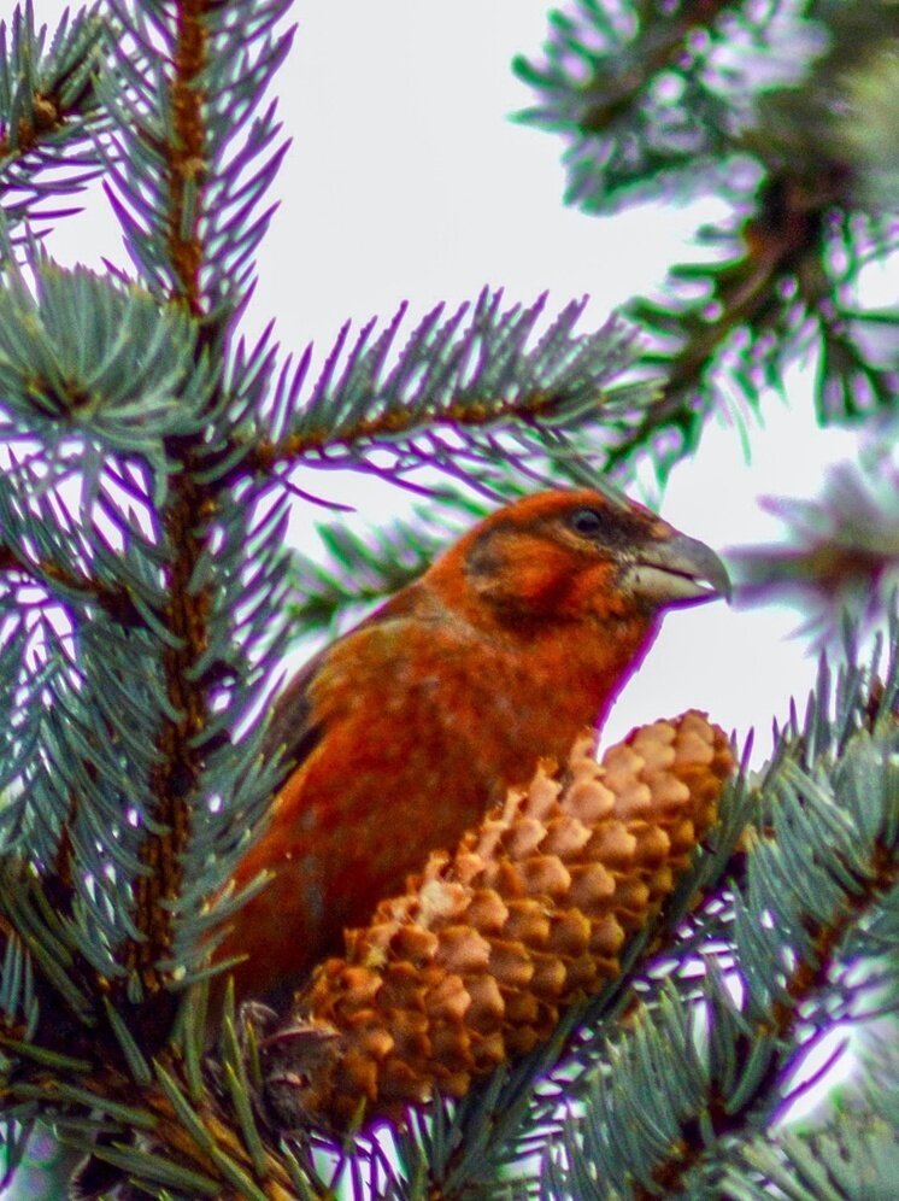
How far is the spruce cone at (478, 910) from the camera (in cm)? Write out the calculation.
Edge pixels: (284, 1116), (727, 733)
Actual size ≈ 8.8 cm
Apparent size = √((727 - 284)² + (1116 - 733)²) = 586 px
Focal length ≈ 22500 px
Distance from the camera = focal length · actual size / apparent size = 22500 · 8.8 / 586 = 337.9 cm
